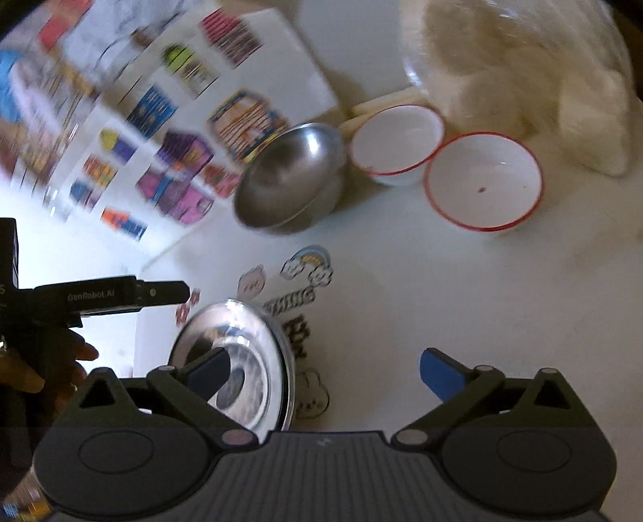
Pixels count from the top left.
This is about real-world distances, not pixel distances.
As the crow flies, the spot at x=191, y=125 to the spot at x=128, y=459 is 0.332 metres.
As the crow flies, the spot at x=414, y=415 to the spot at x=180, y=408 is 0.174 metres.
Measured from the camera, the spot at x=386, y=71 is 0.254 metres away.
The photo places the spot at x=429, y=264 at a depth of 0.226 metres.
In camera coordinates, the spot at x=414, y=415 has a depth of 0.190 metres.
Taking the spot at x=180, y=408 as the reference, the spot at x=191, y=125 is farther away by 0.214 metres.
